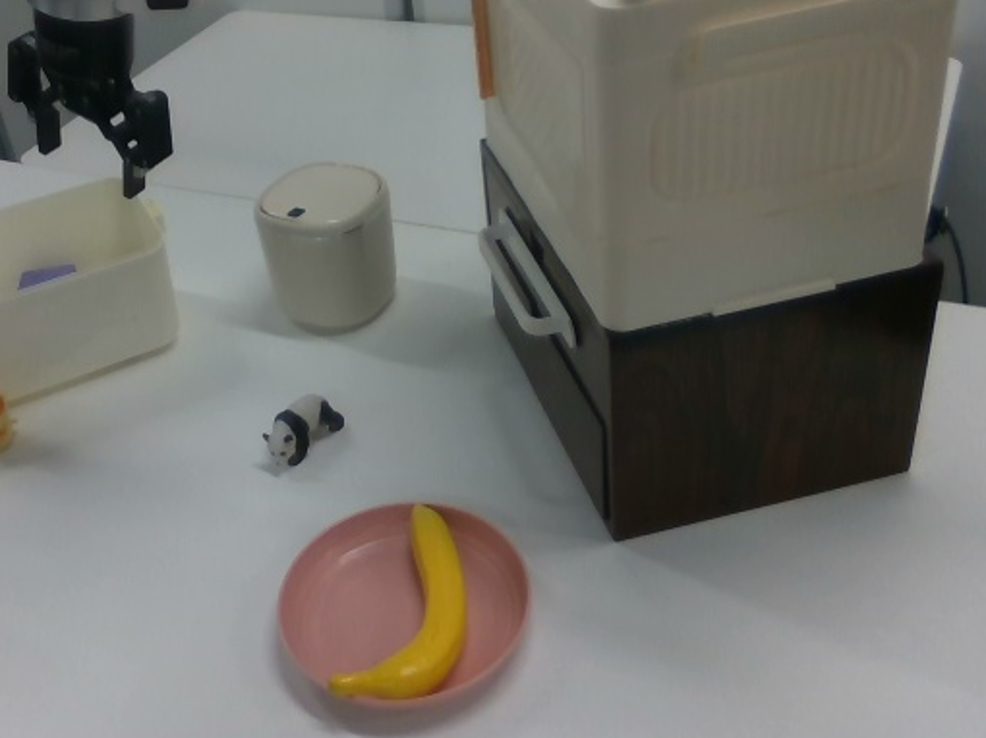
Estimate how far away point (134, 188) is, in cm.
97.5
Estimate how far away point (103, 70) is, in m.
0.900
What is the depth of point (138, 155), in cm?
94.9
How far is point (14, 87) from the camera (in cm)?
97.7
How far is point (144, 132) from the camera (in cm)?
92.2
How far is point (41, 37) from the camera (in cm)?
88.8
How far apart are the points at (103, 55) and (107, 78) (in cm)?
2.2
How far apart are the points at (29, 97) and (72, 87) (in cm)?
6.4
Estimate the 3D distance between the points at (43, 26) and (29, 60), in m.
0.086
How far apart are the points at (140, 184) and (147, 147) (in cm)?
5.3
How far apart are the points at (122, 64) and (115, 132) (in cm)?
5.7
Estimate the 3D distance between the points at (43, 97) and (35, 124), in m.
0.049
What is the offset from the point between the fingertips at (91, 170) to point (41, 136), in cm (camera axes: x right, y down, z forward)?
-4.1, -2.9, -0.7
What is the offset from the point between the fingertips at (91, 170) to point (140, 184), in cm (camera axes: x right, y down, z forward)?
4.7, 1.4, -3.0
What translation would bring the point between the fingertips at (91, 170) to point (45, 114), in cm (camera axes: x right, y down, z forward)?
-3.6, -4.6, -1.4
